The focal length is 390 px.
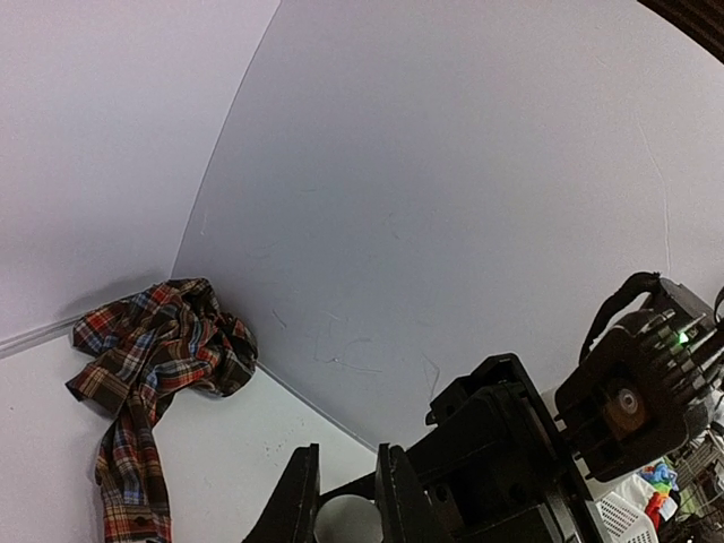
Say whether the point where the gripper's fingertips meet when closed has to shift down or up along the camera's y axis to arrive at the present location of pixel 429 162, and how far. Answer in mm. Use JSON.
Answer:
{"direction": "up", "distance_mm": 217}

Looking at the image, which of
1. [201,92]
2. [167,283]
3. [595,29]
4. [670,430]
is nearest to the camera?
[670,430]

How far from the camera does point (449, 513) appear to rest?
13.8 cm

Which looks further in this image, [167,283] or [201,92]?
[167,283]

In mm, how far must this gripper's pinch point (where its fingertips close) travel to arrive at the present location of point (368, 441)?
714

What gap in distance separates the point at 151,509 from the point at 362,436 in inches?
17.95

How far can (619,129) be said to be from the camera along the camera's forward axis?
1.530 ft

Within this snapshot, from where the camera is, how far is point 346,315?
711 millimetres

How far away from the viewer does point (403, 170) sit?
61.8 cm

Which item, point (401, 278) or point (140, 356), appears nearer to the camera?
point (140, 356)

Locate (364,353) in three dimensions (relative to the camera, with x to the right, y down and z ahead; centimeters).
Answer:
(2.3, 16.7, 71.2)

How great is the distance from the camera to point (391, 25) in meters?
0.569

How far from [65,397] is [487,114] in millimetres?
803

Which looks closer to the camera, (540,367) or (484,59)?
(484,59)

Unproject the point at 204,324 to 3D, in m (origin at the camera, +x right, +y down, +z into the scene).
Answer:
(-0.258, 0.103, 0.633)

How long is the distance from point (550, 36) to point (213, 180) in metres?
0.696

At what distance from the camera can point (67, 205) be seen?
0.505m

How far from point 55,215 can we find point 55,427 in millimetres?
332

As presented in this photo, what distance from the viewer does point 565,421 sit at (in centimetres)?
9.9

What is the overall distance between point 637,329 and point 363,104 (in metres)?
0.619

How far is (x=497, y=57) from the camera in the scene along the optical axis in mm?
516

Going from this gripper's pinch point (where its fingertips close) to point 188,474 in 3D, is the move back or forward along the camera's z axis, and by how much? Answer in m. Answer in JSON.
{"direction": "forward", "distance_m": 0.391}

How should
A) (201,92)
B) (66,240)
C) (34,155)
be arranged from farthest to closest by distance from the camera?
(201,92), (66,240), (34,155)

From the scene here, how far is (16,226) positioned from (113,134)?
0.217 m

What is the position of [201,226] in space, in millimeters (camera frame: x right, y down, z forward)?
(-332, -84, 804)

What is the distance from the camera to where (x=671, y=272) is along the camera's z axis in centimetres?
47.3

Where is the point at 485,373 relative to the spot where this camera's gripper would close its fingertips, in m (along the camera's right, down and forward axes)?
(0.056, -0.006, 0.057)
